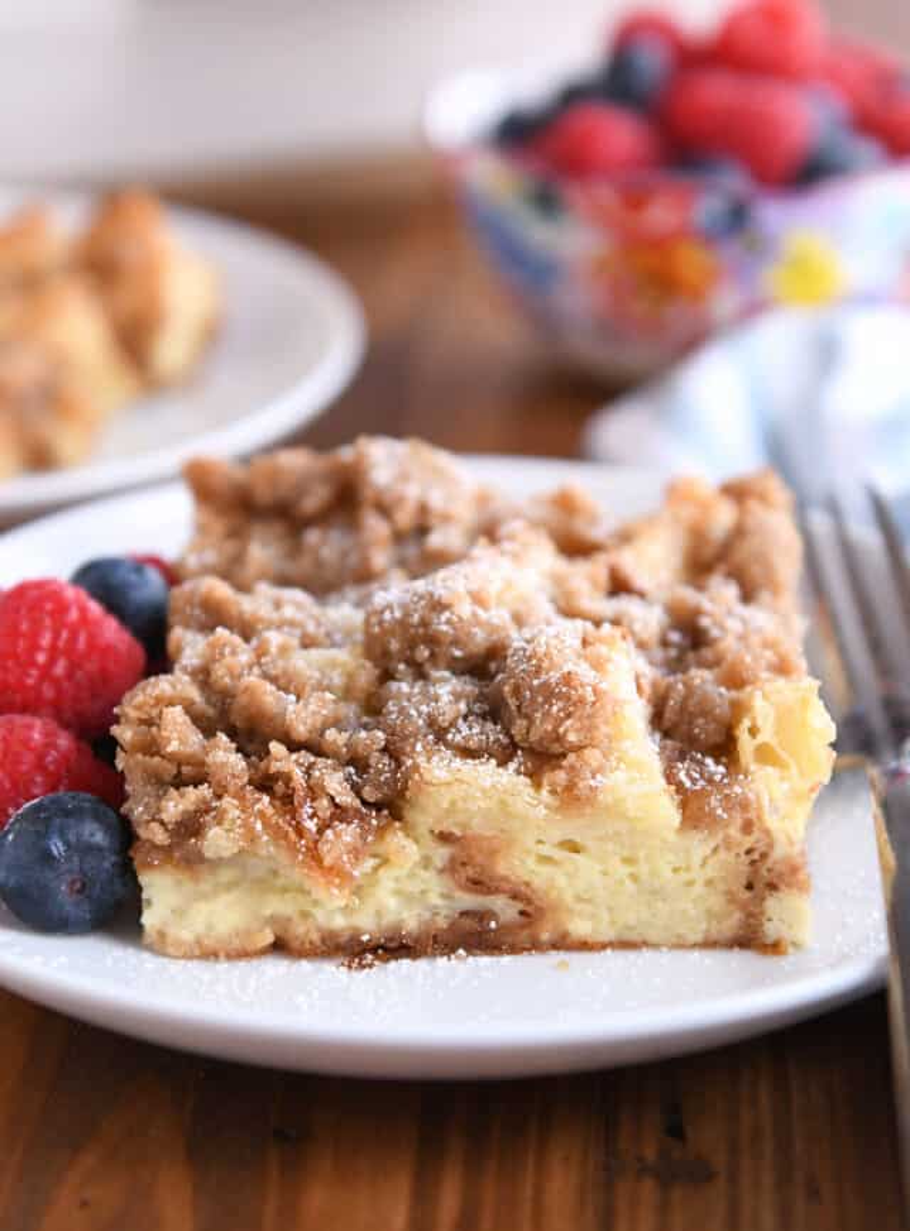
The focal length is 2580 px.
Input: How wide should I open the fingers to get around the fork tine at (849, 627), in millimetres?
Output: 3 mm.
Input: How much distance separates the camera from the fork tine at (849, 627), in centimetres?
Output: 32.8 cm.
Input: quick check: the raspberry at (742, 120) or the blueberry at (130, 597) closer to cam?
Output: The blueberry.
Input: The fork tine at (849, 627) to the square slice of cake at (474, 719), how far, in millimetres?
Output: 71 mm.
